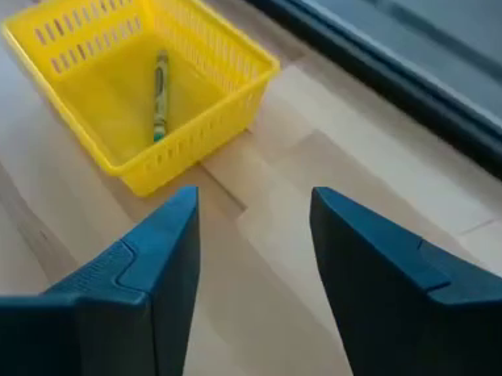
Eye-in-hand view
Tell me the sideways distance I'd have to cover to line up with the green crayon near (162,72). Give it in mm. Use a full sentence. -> The side offset from the fingertips to the green crayon near (162,72) works out to 55 mm left.
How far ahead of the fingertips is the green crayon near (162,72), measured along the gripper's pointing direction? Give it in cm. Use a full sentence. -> In the pointing direction, the distance still to close between the jaws and the green crayon near (162,72) is 21 cm.
